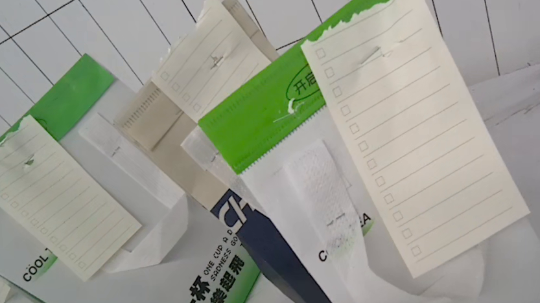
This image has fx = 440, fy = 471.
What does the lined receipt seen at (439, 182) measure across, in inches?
2.7 in
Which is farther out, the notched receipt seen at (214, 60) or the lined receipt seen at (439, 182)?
The notched receipt
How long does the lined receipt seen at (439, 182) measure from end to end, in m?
0.130 m
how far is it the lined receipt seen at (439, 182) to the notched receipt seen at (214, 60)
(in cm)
18.0 cm
